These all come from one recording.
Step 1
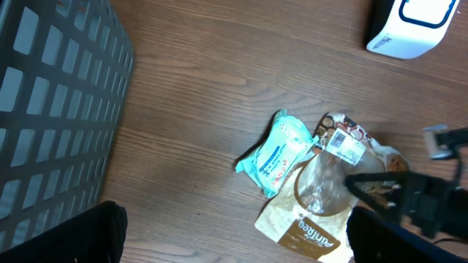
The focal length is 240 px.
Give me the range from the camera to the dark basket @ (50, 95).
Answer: 7.1in
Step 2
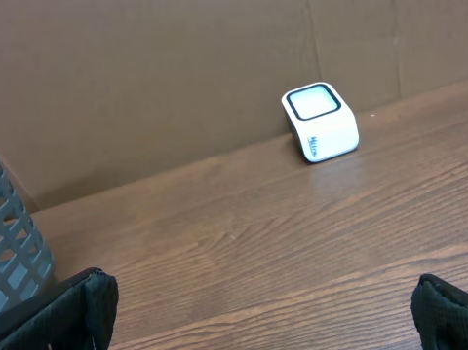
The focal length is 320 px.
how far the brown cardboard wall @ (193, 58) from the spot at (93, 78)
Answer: 7.4in
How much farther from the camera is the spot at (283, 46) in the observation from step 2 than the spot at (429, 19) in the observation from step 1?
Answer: 8.7in
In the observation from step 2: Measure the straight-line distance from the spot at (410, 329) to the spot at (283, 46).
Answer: 19.0in
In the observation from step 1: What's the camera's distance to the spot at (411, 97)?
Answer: 16.0in
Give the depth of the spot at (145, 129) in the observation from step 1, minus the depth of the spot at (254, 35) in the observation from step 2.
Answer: -6.9in
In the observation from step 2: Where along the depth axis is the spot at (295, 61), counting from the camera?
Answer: 22.5in
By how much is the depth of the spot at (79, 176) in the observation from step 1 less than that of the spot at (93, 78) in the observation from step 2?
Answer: 13.0in
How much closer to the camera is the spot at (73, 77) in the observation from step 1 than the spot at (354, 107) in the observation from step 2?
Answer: 15.9in
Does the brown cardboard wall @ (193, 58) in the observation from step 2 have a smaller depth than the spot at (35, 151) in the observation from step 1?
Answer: No
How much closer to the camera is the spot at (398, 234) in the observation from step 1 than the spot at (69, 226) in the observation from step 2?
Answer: 19.8in
